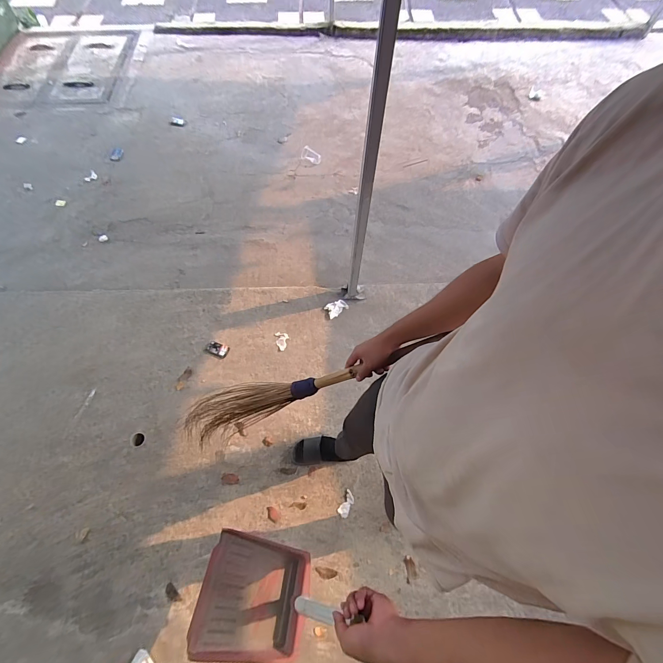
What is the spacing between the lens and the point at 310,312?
1661 mm

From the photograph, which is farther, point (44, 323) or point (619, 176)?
point (44, 323)

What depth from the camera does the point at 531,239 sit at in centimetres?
27.9

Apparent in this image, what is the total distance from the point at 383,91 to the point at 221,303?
1161mm

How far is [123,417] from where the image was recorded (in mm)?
1393

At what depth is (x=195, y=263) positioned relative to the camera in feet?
5.902

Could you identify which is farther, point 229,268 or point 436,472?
point 229,268

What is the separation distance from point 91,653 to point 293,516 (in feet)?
2.476

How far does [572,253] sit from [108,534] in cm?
163.5

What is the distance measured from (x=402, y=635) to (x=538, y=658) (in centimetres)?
17.4

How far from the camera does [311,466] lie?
4.409ft

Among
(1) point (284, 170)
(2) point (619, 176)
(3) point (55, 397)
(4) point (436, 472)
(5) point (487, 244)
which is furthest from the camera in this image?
(1) point (284, 170)

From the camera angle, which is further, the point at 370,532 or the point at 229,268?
the point at 229,268

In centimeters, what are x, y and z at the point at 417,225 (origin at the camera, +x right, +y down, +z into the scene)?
(53.8, -66.6, 203.8)

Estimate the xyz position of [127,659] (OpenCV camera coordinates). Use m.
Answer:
(-0.669, 1.078, 1.064)

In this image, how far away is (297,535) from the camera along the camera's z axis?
1.236m

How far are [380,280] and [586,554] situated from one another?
1.654 metres

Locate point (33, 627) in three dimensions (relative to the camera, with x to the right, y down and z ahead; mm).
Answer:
(-1008, 1002, 1095)

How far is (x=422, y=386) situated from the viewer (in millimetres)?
390

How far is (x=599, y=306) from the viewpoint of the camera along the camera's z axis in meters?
0.205

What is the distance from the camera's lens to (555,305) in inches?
9.13

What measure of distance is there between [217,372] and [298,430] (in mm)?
459

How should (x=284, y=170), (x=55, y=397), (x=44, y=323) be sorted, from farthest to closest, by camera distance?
(x=284, y=170), (x=44, y=323), (x=55, y=397)
